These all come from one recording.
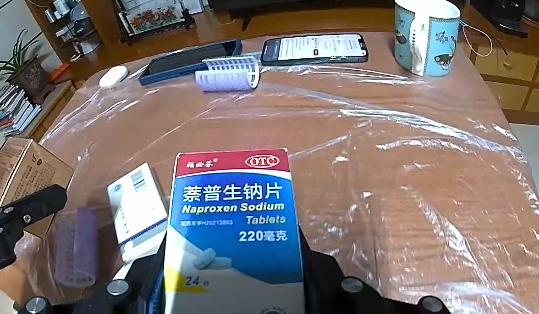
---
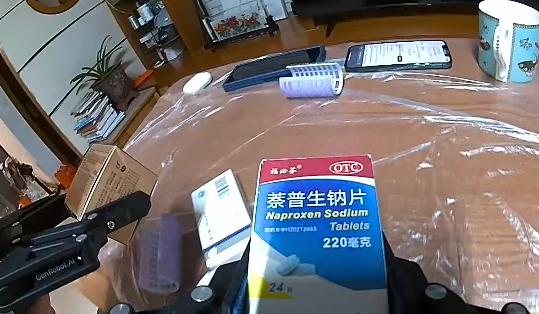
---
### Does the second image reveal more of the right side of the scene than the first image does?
no

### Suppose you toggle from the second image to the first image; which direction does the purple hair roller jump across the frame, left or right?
left

